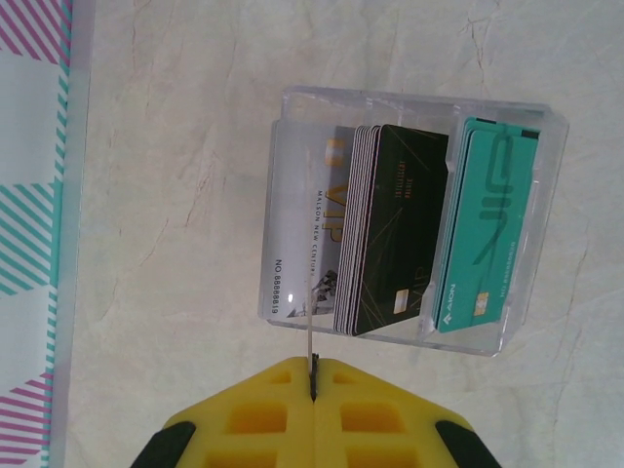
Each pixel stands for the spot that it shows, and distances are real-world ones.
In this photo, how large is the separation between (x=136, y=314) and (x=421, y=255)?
0.217 metres

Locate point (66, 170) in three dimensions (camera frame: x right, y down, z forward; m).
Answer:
(-0.180, -0.049, 0.284)

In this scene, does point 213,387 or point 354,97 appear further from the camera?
point 213,387

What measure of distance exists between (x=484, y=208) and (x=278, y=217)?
86mm

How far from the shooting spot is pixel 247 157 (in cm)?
23.1

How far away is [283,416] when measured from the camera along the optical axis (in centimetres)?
6.9

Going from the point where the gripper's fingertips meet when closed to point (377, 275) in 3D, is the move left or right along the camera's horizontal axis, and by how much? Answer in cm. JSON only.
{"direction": "right", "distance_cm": 2.7}

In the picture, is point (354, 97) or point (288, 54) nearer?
point (354, 97)

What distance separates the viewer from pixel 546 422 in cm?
20.3

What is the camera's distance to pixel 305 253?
168mm

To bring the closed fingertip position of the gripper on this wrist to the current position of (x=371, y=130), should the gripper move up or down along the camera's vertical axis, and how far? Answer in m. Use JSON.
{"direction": "up", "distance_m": 0.075}

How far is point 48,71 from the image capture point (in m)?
0.261

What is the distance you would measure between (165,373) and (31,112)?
0.206 meters

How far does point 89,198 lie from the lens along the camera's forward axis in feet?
0.907

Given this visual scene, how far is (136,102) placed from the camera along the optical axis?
249 millimetres

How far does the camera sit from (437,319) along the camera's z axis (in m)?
0.163

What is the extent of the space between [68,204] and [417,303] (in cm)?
26.4

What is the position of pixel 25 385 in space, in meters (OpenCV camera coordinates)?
(-0.236, 0.126, 0.318)

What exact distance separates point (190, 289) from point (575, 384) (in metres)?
0.231

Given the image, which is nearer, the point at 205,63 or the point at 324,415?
the point at 324,415

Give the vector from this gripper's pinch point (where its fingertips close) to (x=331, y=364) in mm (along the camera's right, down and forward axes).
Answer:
(4, -6, -8)

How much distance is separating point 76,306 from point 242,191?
0.177 meters

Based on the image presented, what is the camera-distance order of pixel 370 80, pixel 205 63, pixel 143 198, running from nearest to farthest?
pixel 370 80 < pixel 205 63 < pixel 143 198

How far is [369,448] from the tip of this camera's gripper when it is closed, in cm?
3.7

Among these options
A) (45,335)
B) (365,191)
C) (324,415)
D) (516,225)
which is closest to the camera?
(324,415)

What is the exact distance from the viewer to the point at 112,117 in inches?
10.12

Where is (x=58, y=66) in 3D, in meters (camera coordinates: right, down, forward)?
(-0.175, -0.118, 0.265)
